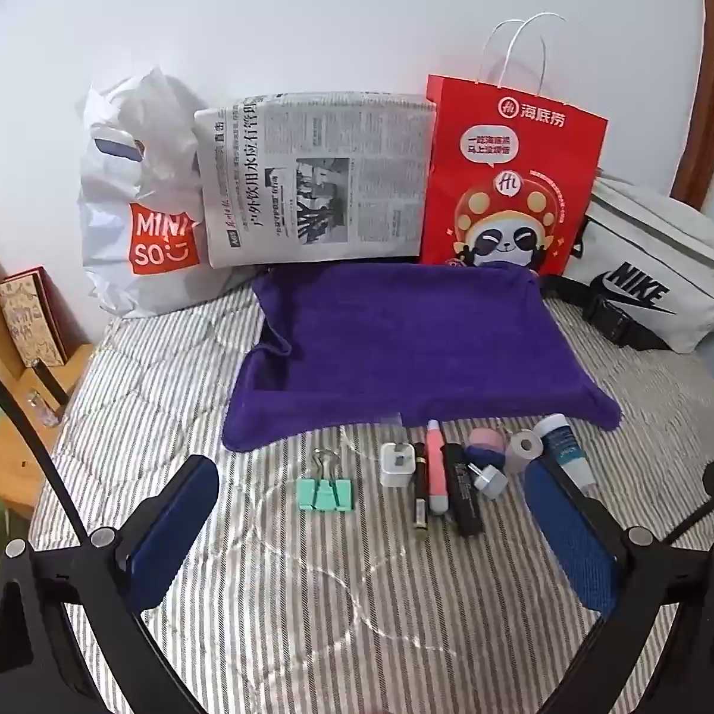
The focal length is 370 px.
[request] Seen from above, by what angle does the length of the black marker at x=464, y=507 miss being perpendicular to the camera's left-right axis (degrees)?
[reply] 7 deg
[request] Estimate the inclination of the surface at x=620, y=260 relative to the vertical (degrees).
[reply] 12 deg
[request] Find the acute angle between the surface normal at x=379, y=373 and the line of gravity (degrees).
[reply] 1 deg
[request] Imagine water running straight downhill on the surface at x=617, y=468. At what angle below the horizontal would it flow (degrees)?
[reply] 0 deg
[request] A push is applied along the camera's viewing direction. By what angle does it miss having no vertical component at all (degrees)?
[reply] 46 deg
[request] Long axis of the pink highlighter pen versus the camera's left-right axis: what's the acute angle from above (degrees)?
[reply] 88 deg
